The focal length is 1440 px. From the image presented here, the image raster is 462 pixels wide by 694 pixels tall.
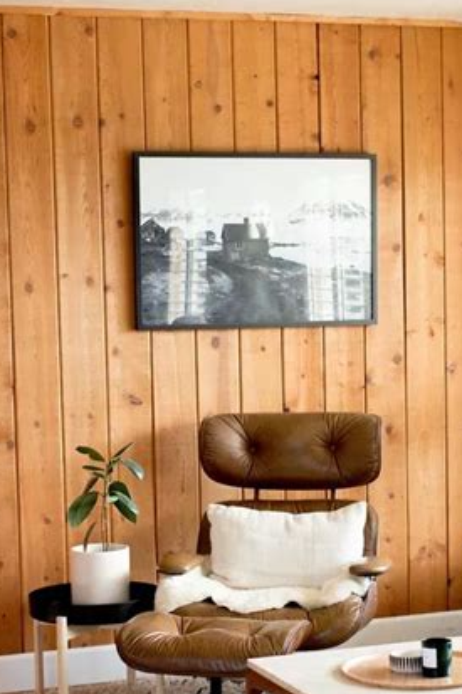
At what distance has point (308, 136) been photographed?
5.31 meters

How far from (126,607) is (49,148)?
1596 mm

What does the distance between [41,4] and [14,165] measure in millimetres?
545

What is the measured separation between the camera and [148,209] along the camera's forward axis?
5.09 m

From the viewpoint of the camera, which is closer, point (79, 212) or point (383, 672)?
point (383, 672)

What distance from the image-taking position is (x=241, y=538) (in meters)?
4.75

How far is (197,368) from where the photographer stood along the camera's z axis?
17.0 ft

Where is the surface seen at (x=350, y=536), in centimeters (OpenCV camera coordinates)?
(39, 63, 474)

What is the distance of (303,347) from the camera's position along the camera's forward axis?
5.30 meters

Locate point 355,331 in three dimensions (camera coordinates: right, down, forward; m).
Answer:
(0.46, -0.06, 5.36)

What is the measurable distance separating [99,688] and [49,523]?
60 centimetres

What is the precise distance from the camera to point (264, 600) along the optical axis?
4.51m

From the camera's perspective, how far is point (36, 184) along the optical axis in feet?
16.4

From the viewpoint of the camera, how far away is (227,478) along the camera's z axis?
16.0ft

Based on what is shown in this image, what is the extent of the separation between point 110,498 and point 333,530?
29.2 inches

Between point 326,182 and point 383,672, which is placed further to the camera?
point 326,182

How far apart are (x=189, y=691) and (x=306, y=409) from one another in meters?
1.12

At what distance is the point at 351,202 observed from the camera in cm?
532

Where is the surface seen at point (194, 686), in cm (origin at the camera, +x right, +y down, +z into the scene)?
(-13, 118, 496)

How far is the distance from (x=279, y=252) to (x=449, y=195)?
731 millimetres
